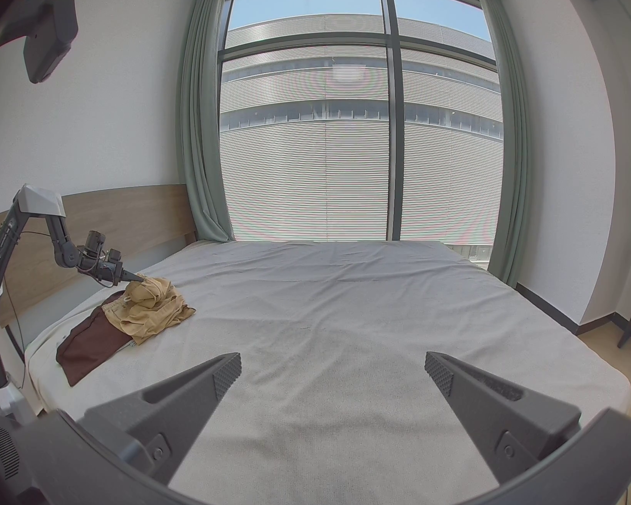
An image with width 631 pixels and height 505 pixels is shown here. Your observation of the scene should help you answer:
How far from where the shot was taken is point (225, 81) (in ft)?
4.200

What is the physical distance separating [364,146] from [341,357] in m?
1.456

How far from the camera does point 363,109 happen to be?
130.1cm

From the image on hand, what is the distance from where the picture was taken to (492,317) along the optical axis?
18.67 inches

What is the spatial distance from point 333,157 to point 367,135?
315 mm

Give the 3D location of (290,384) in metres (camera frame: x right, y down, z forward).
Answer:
(-0.055, 0.269, 0.363)

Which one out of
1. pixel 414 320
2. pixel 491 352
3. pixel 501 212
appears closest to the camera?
pixel 491 352

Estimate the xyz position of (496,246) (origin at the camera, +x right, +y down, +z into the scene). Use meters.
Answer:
(1.466, -0.054, 1.244)

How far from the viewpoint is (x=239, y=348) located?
46.6cm

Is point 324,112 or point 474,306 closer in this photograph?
point 474,306

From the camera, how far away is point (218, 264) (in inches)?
40.46

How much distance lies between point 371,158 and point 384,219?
1.622 ft

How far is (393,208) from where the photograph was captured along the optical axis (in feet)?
4.581

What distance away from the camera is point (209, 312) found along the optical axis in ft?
2.017

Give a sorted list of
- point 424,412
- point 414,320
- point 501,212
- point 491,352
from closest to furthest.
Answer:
point 424,412 → point 491,352 → point 414,320 → point 501,212

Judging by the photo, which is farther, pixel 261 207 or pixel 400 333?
pixel 261 207

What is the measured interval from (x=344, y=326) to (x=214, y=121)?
163.6cm

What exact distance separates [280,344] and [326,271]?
18.89 inches

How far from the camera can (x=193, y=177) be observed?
134.4cm

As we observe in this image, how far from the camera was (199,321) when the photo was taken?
56.6 cm

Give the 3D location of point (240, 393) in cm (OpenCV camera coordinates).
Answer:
(-15.7, 28.4, 34.0)

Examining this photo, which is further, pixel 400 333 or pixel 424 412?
pixel 400 333

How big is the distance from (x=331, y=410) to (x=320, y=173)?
146.1 cm
